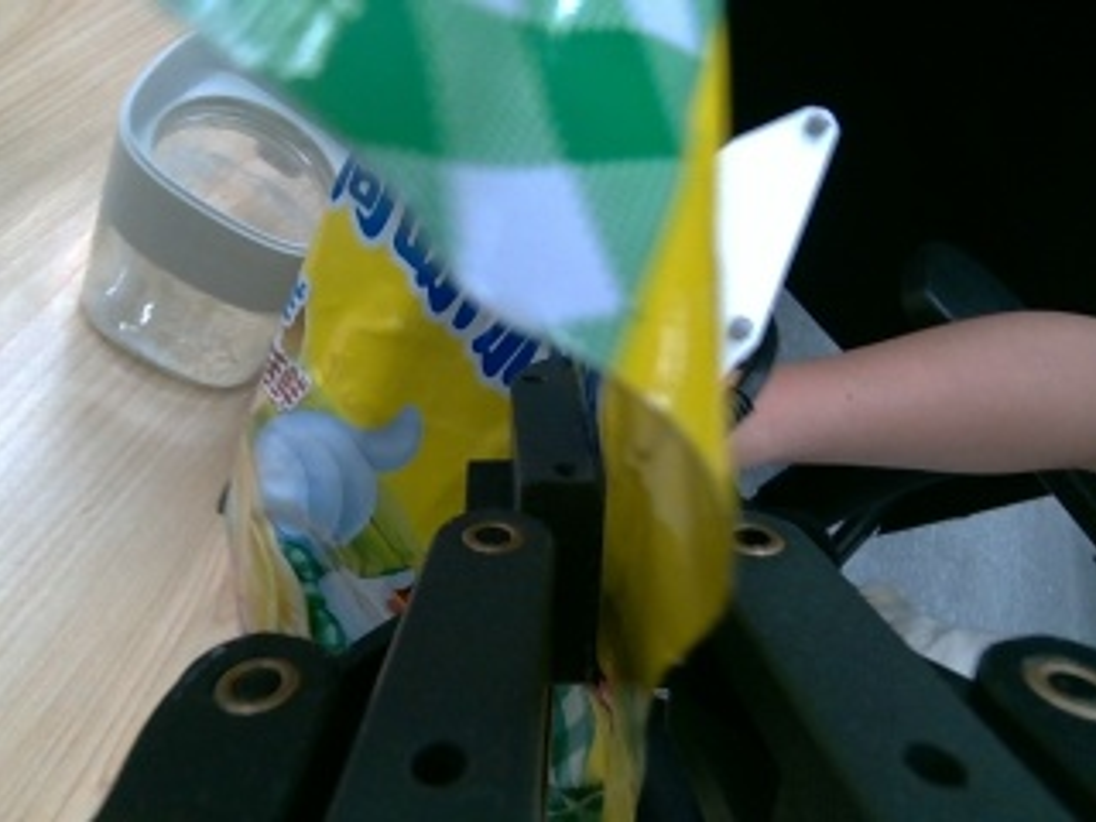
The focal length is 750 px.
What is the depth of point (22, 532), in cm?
24.1
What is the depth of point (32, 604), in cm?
23.5
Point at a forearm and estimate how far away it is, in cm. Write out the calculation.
Pixel: (1012, 392)
Endpoints: (978, 470), (996, 317)
Span in the image = √((996 - 978)² + (470 - 317)²) = 154 px
Actual span ≈ 7.1 cm
Distance = focal length · actual span / span in the image = 750 · 7.1 / 154 = 34.6 cm
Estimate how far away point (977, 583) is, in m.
1.836
